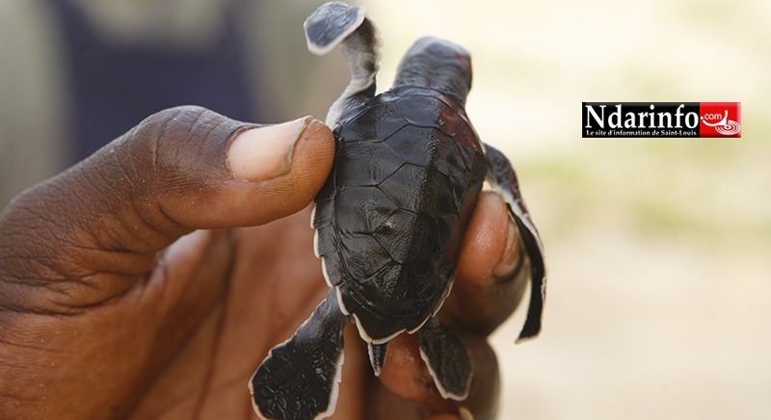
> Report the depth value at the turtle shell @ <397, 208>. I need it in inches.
Estimated at 7.5 inches.
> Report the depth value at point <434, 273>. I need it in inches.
Estimated at 7.7 inches.
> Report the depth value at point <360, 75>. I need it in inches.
Estimated at 8.8 inches.
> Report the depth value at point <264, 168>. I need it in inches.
Estimated at 7.4 inches.
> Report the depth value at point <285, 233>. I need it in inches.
Estimated at 10.1 inches.
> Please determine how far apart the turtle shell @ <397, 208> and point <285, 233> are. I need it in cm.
approx 7.1 centimeters
